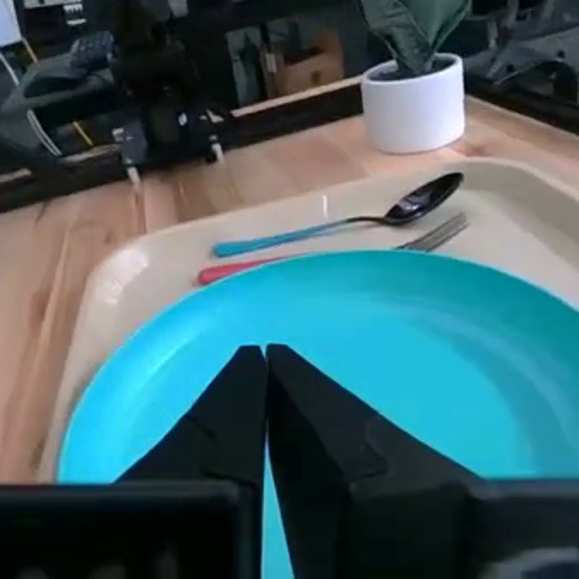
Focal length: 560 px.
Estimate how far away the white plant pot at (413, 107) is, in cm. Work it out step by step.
Real size ≈ 9.3 cm
Opposite edges: (364, 111), (463, 98)
Apparent size = √((463 − 364)² + (111 − 98)²) = 100 px
Distance = focal length × real size ÷ apparent size = 560 × 9.3 ÷ 100 = 52.1 cm
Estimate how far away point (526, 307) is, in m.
0.28
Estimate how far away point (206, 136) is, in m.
0.67
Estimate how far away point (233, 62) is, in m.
1.03
